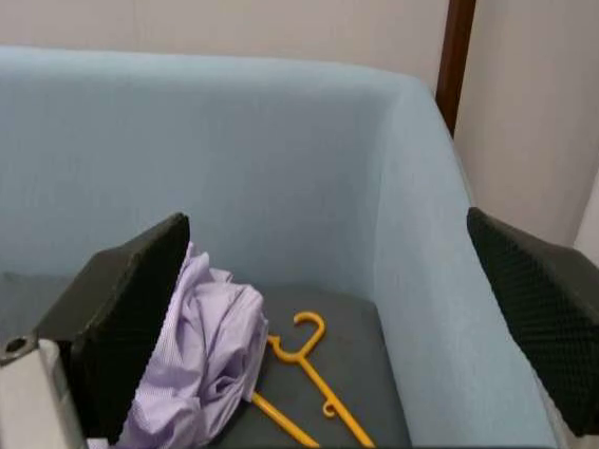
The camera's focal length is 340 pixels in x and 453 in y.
Which one is less deep in the scene, the point at (592, 14) or the point at (249, 403)?
The point at (249, 403).
Distance of the point at (513, 200) from the lens in millimetres?
812 millimeters.
Depth check: is the point at (419, 4) in front of the point at (220, 326) from the camera's point of view? True or false?
False.
Depth reading at the point at (220, 336) in millimetres?
472 millimeters.
What's the camera depth reading for the point at (174, 363) in millimetres?
420 millimeters.
